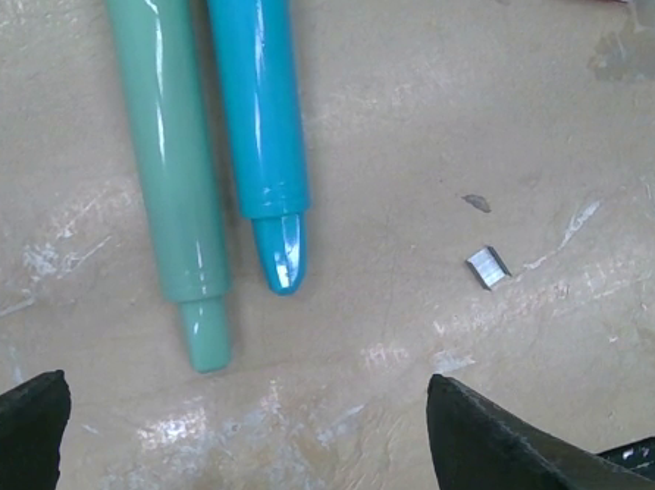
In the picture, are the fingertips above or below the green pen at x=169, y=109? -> Below.
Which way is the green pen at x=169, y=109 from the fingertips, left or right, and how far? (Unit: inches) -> 1.5 in to the left.
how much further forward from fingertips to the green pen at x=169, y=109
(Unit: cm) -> Around 14.3 cm.
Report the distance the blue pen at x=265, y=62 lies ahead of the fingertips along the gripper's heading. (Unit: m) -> Around 0.155 m.
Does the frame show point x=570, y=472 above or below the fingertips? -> Below.
